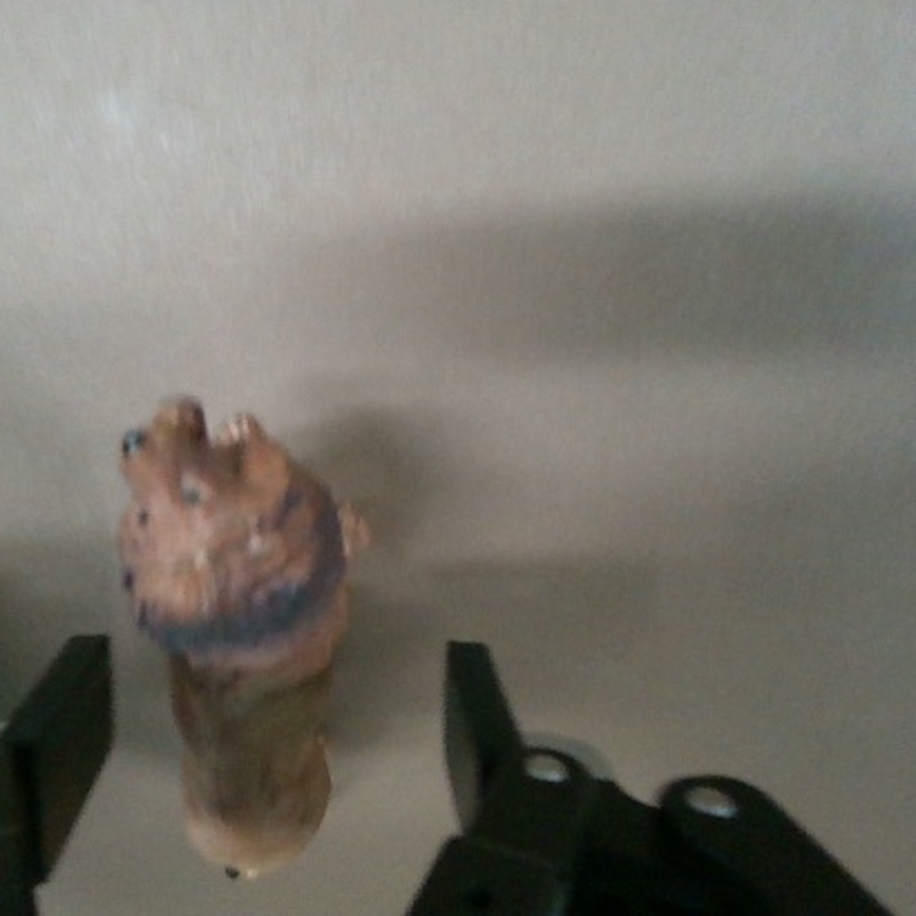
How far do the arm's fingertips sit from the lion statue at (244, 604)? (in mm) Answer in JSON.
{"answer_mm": 53}
